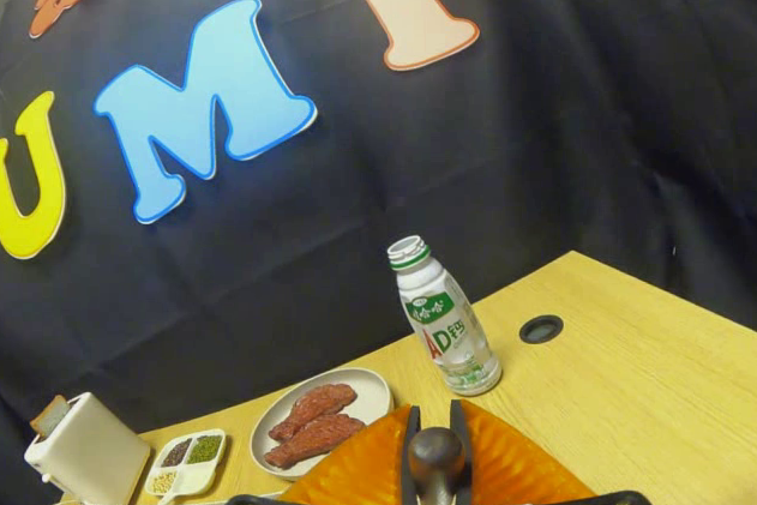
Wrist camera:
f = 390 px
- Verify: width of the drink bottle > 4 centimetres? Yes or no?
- Yes.
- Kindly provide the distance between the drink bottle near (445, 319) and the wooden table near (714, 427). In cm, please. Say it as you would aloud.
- Twenty-six centimetres.
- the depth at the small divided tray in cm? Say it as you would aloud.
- Forty centimetres.
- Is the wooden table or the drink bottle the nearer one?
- The wooden table.
